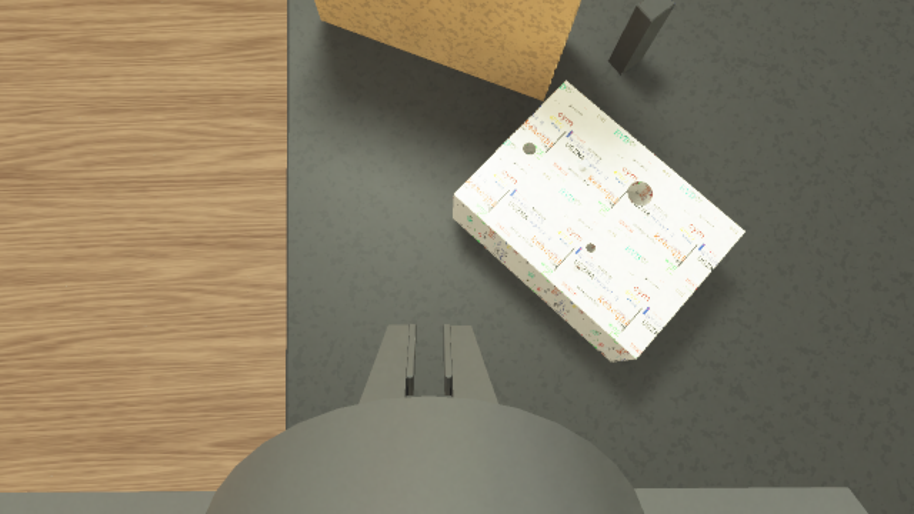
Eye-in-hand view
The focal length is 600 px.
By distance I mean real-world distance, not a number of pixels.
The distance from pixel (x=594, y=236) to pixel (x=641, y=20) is 0.149 m.
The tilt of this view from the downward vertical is 12°.
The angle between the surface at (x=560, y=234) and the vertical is 90°.
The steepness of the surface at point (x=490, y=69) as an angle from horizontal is 90°.
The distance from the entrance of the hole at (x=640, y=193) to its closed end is 0.021 m.
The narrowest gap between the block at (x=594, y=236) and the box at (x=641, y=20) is 0.061 m.
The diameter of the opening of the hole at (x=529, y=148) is 0.009 m.
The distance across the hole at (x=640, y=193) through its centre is 0.017 m.
